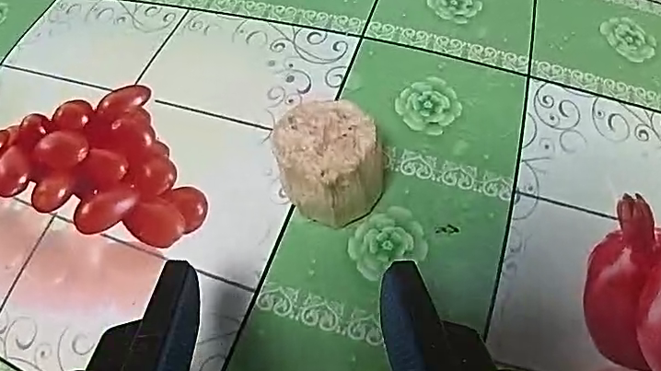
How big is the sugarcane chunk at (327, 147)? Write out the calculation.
Actual span ≈ 3.5 cm
Edge pixels: (314, 99), (349, 224)
Apparent span = √((349 − 314)² + (224 − 99)²) = 130 px
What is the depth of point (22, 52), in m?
0.212
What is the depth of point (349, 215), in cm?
14.7
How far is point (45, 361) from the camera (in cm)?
13.4
